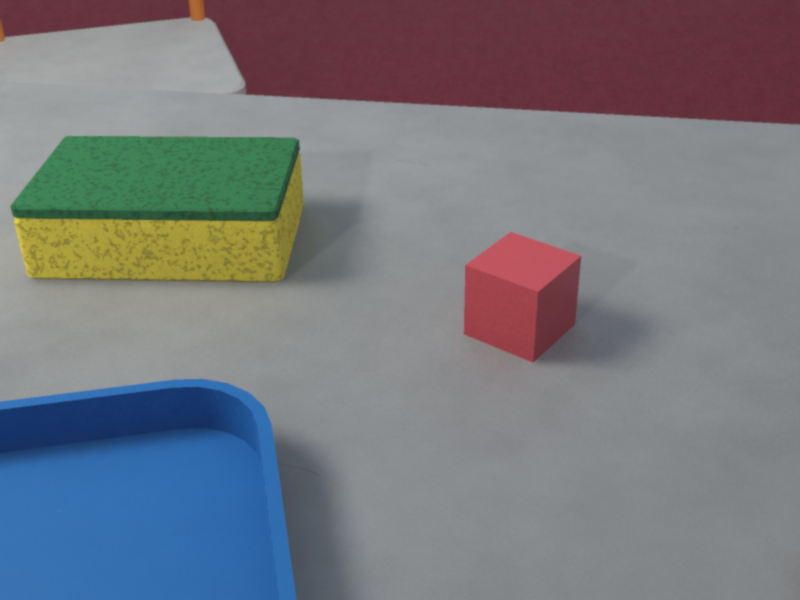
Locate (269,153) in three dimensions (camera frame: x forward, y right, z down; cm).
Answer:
(47.7, -6.0, -6.8)

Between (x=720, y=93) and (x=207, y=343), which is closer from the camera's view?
(x=207, y=343)

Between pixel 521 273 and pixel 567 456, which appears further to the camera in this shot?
pixel 521 273

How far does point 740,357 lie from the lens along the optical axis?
1.314ft

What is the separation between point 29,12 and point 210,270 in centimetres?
353.6

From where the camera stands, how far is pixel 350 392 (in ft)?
1.265

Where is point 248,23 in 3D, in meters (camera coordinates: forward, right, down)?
(3.477, -0.510, -0.932)

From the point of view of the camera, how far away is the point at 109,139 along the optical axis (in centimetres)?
49.3

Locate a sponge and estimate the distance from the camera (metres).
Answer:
[162, 209], 0.433 metres

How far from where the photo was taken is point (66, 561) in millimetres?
313

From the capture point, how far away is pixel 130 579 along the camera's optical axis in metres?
0.307

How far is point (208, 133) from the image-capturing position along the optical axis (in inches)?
23.15

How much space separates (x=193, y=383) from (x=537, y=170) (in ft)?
0.832

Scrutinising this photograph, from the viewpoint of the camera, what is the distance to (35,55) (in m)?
1.885

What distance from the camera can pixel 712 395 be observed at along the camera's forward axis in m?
0.381

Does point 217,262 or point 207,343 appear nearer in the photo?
point 207,343

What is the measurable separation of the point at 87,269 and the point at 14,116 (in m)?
0.210

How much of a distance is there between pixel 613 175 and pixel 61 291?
0.279m
